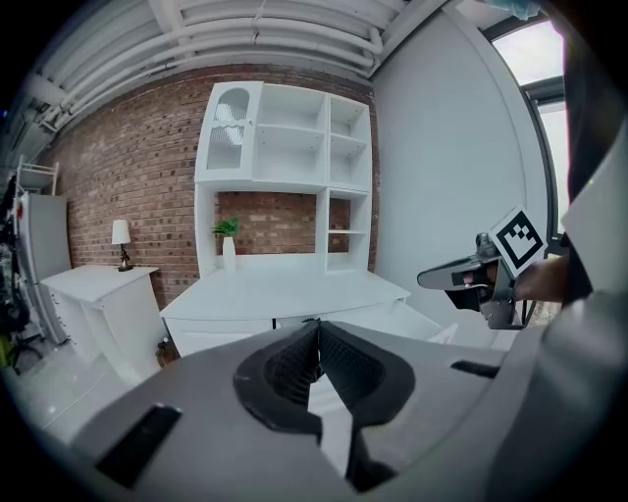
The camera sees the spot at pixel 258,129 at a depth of 670 mm.
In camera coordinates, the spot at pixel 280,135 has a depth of 757 mm.
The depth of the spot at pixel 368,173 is 862 mm.
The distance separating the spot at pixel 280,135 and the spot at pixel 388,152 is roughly 931 mm.
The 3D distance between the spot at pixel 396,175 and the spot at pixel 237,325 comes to 1395 mm.
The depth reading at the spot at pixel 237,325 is 437 mm.
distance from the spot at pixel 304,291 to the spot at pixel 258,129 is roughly 906 mm
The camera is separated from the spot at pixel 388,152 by 1089 mm.
